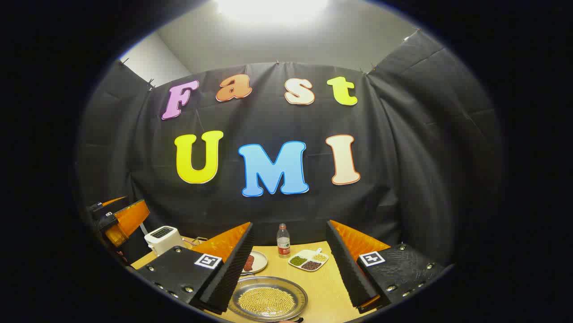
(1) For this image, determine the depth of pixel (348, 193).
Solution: 72.3 centimetres
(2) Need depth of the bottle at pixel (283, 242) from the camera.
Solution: 56.3 centimetres
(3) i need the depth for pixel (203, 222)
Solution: 64.9 centimetres
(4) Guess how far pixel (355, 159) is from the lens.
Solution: 73.6 centimetres
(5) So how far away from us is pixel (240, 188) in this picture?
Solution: 69.8 centimetres
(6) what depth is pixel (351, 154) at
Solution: 73.5 centimetres
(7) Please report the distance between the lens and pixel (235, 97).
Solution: 71.8 centimetres
